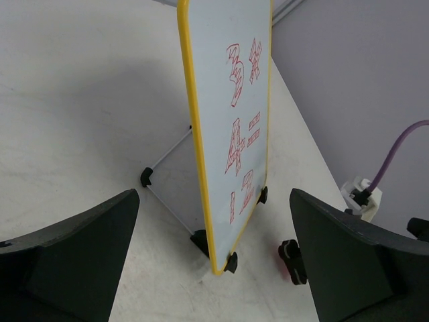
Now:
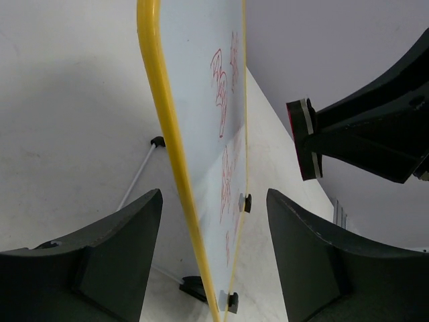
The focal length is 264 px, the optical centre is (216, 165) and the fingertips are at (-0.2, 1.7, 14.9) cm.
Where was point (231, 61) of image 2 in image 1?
[251, 59]
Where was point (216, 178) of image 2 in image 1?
[225, 136]
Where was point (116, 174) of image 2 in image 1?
[158, 141]
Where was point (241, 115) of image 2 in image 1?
[261, 107]
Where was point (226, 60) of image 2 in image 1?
[245, 55]
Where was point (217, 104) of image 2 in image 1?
[231, 79]
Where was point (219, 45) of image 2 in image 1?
[237, 41]
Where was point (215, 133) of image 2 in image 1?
[227, 101]
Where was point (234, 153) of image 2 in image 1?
[250, 134]
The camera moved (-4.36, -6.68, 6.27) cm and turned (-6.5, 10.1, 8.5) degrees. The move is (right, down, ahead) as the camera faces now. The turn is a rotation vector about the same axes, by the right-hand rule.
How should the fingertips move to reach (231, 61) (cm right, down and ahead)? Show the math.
In image 1: (251, 59)
Lens distortion: small
Corrected for the turn = (251, 59) rotated by (6.5, -10.1, -8.5) degrees = (186, 22)
Parallax in x = 186 - 231 = -45 px
Pixels from centre = 186 - 216 = -30 px
Depth = (focal length * move right - pixels from centre * move ahead) / parallax = (264 * (-4.36) - (-30) * 6.27) / (-45) = (-1151.04 - (-188.1)) / (-45) = -962.94 / (-45) = 21.4 cm
Right of the camera = (x - centre x) * depth / focal length = (231 - 216) * 21.4 / 264 = 1.2 cm
Down from the camera = (y - centre y) * depth / focal length = (61 - 165) * 21.4 / 264 = -8.4 cm
Offset = (right, down, depth) - fingertips = (1.2, -8.4, 21.4) - (-0.2, 1.7, 14.9) = (1.4, -10.1, 6.5) cm
Between the fingers? no
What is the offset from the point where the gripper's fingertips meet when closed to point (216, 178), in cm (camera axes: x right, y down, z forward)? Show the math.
In image 1: (225, 136)
Lens distortion: small
Corrected for the turn = (225, 136) rotated by (6.5, -10.1, -8.5) degrees = (171, 107)
Parallax in y = 107 - 178 = -71 px
Pixels from centre = 107 - 165 = -58 px
Depth = (focal length * move down - pixels from centre * move ahead) / parallax = (264 * (-6.68) - (-58) * 6.27) / (-71) = (-1763.52 - (-363.66)) / (-71) = -1399.86 / (-71) = 19.7 cm
Right of the camera = (x - centre x) * depth / focal length = (216 - 216) * 19.7 / 264 = 0.0 cm
Down from the camera = (y - centre y) * depth / focal length = (178 - 165) * 19.7 / 264 = 1.0 cm
Offset = (right, down, depth) - fingertips = (0.0, 1.0, 19.7) - (-0.2, 1.7, 14.9) = (0.2, -0.7, 4.8) cm
Between the fingers? no
